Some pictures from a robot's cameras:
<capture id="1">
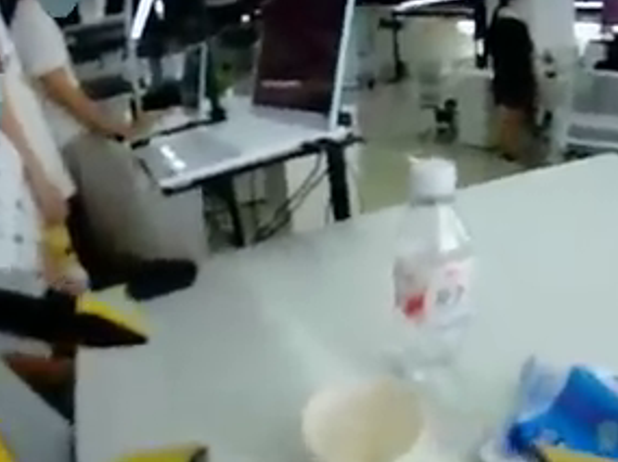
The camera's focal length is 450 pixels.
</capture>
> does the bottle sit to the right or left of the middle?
Right.
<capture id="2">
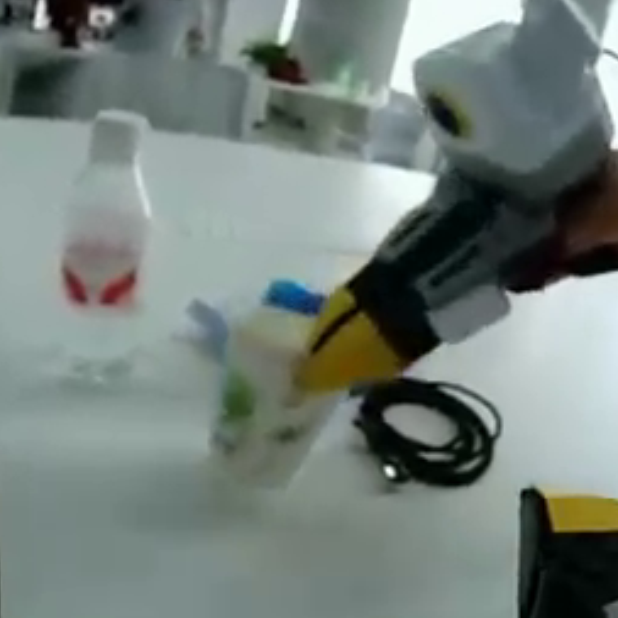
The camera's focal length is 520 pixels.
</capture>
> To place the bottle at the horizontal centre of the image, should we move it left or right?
Right.
